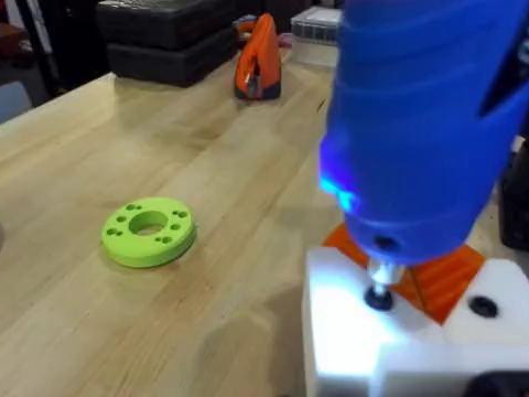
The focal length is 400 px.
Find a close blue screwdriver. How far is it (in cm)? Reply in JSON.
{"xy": [423, 121], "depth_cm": 7.9}
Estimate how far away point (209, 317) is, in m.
0.338
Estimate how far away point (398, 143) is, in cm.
8.2
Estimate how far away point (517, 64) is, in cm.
7.5
